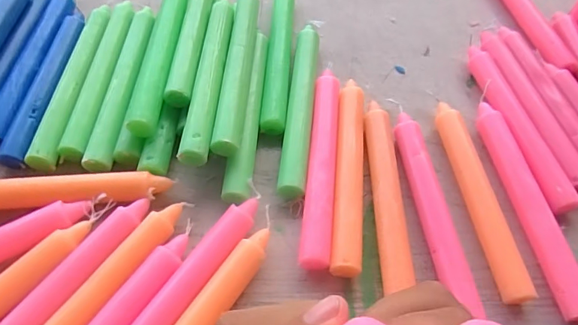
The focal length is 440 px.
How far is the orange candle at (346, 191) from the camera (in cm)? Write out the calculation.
Edges: (349, 80), (345, 277)
Actual size: about 13.9 cm
Size in the image = sqrt((349 - 345)^2 + (277 - 80)^2) = 197 px
Distance from the camera = focal length * actual size / size in the image = 440 * 13.9 / 197 = 31.0 cm
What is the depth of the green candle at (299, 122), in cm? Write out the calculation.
Edges: (310, 25), (288, 199)
Actual size: about 13.7 cm
Size in the image = sqrt((310 - 288)^2 + (199 - 25)^2) = 175 px
Distance from the camera = focal length * actual size / size in the image = 440 * 13.7 / 175 = 34.4 cm
